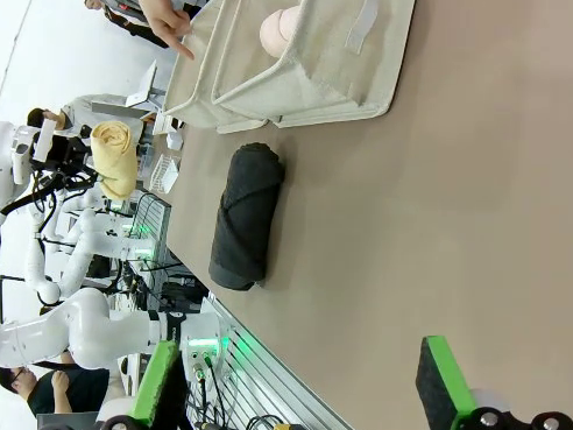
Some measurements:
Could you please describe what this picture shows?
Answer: A robot's gripper with green and black fingers is positioned over a brown table holding a rolled dark cloth and a beige fabric bin, with white robot arms and several people in the background.
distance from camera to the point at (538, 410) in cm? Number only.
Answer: 23.2
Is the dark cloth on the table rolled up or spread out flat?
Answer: The dark cloth is rolled up.
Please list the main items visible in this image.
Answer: Rolled towels, a fabric bin, robot arms, gripper fingers, a table, people
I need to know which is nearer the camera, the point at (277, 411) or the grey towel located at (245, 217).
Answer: grey towel located at (245, 217)
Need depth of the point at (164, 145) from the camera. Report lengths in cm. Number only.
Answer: 245.6
